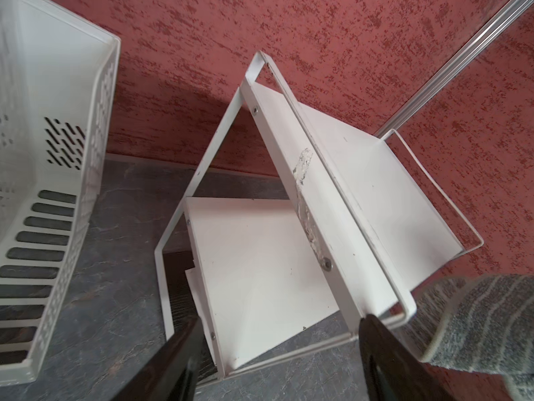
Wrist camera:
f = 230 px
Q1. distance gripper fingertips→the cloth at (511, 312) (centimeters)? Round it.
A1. About 20cm

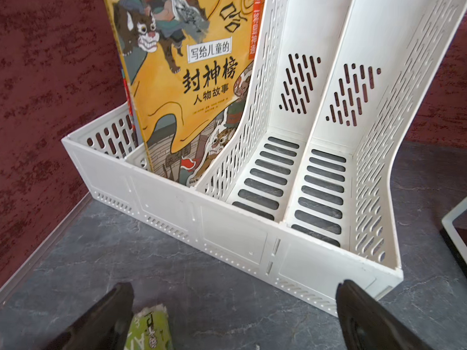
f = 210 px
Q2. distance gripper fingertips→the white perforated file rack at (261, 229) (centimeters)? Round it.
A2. About 8cm

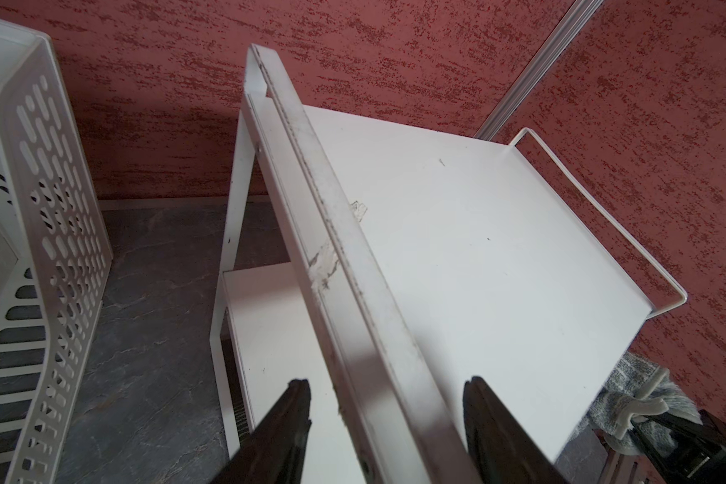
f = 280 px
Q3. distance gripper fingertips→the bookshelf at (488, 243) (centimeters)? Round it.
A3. About 11cm

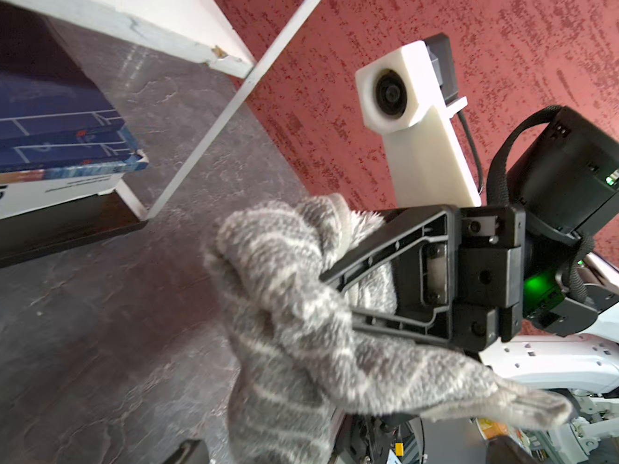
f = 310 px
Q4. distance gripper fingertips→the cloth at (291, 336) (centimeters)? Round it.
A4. About 4cm

